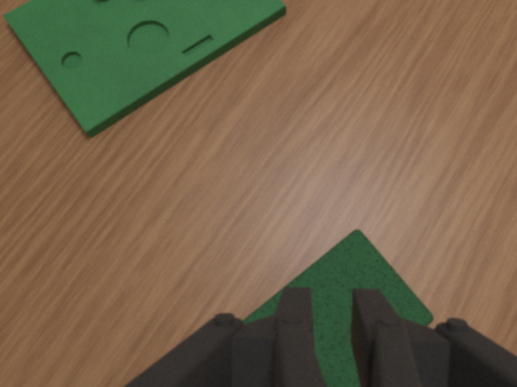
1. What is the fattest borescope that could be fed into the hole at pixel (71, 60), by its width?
0.012m.
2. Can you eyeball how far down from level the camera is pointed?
73 deg.
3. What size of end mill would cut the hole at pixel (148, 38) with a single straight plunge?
0.026m.
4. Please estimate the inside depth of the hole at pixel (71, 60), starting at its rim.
0.004m.
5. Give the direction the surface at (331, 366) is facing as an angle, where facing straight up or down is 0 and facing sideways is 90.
0 deg.
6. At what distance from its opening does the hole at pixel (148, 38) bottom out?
0.004m.
